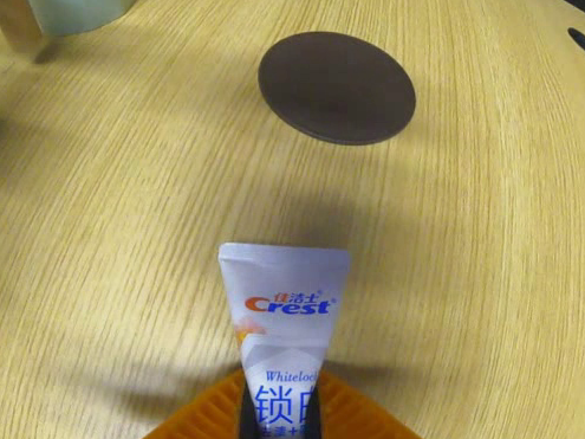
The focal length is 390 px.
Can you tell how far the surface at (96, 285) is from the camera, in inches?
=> 5.5 in
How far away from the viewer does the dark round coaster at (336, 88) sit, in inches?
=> 7.5 in
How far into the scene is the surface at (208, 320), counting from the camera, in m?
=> 0.142 m
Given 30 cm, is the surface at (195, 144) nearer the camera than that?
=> yes
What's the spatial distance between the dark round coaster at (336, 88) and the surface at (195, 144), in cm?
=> 8.3 cm
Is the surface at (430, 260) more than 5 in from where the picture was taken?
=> yes
